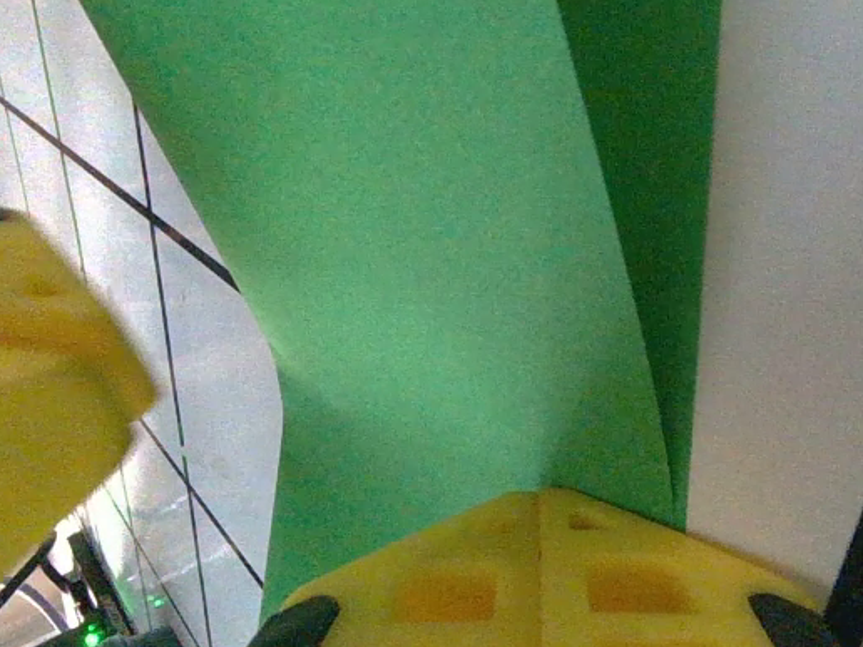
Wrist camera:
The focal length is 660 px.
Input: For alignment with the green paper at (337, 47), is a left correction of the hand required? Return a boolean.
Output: true
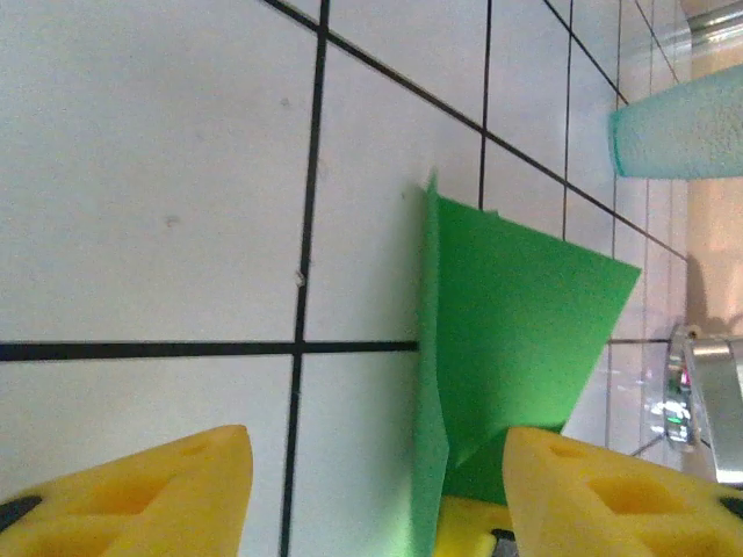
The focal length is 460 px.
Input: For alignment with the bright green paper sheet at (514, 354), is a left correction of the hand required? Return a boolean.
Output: false
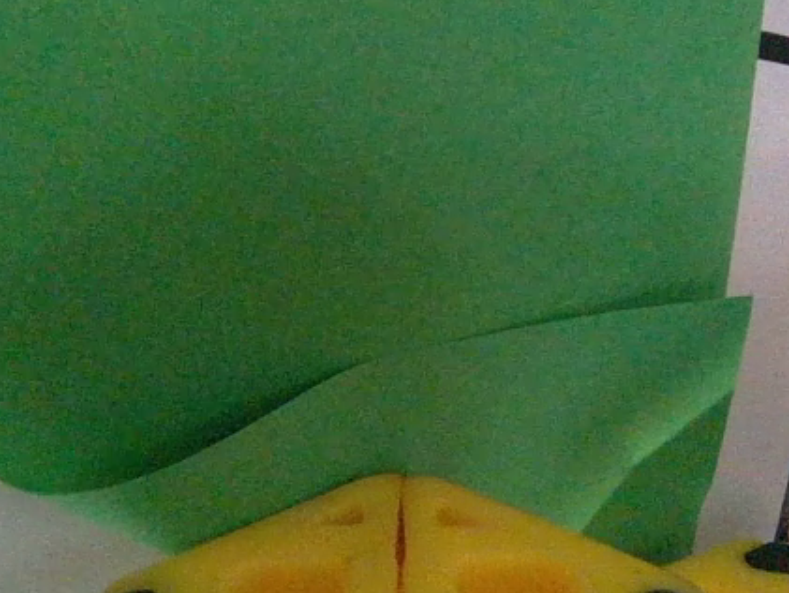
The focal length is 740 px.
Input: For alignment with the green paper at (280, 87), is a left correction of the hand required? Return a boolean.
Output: true
